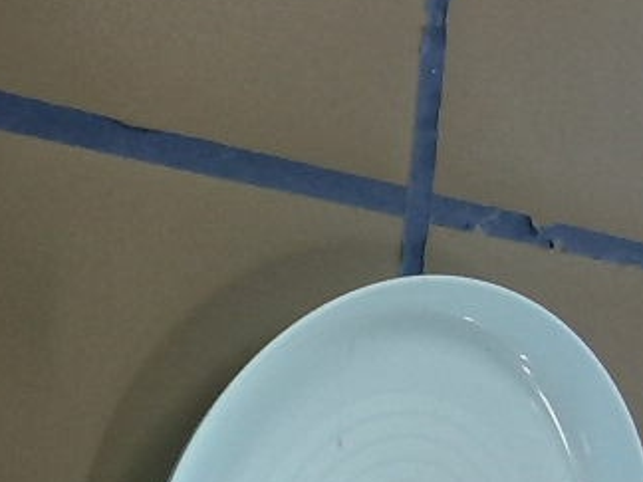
[INFO] distance from camera to the surface at (x=239, y=471): 25.1 cm
[INFO] distance from camera to the surface at (x=352, y=187): 28.4 cm
[INFO] distance from camera to the surface at (x=550, y=469): 31.4 cm
[INFO] distance from camera to the surface at (x=193, y=193): 25.6 cm
[INFO] distance from camera to the surface at (x=74, y=133): 23.9 cm
